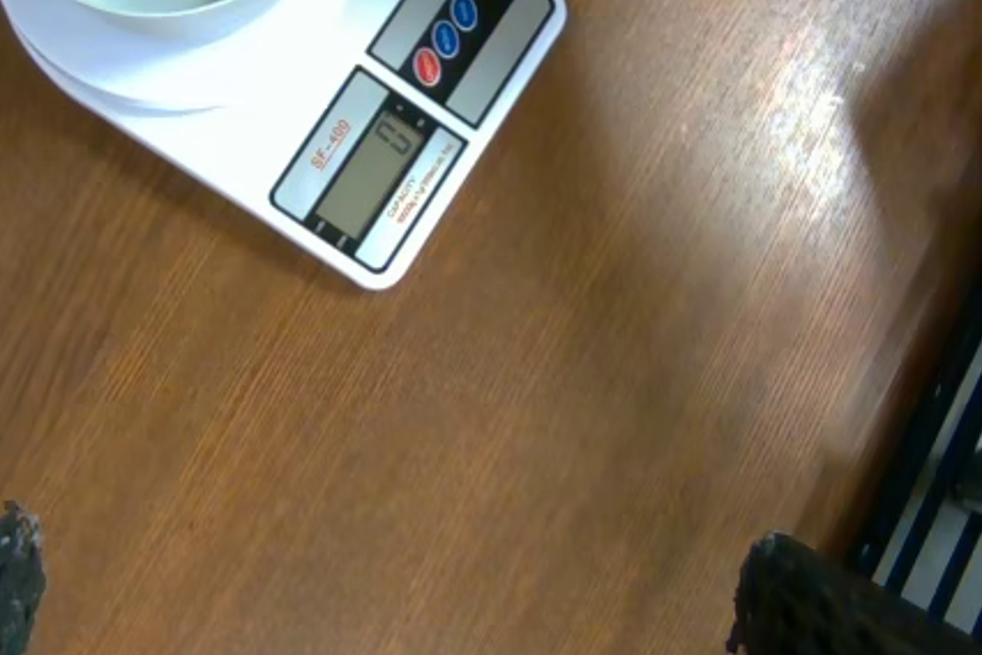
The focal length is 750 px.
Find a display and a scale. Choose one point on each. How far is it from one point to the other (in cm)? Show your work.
Display: at (388, 148), depth: about 30.7 cm
Scale: at (326, 114), depth: about 30.3 cm
Offset across the image: about 2.8 cm
Depth offset = 30.7 - 30.3 = 0.4 cm
Total distance = sqrt(offset across the image^2 + depth offset^2) = sqrt(2.8^2 + 0.4^2) = 2.8 cm
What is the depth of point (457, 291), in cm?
32.2
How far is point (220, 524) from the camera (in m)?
0.31
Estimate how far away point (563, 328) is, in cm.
32.3
